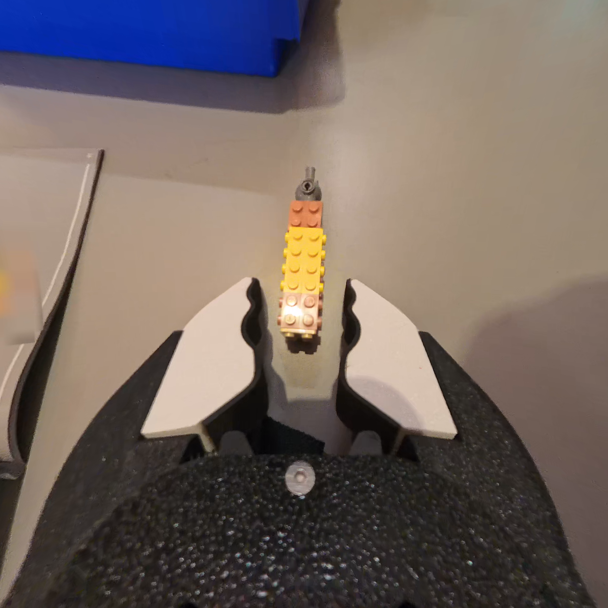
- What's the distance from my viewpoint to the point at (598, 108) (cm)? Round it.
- 17 centimetres.
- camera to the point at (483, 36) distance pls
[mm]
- 184 millimetres.
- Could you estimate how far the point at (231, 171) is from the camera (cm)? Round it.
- 17 centimetres.
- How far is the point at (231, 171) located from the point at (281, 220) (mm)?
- 49 millimetres.
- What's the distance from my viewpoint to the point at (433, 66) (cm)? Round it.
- 18 centimetres.
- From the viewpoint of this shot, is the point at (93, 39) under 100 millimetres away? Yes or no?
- No.
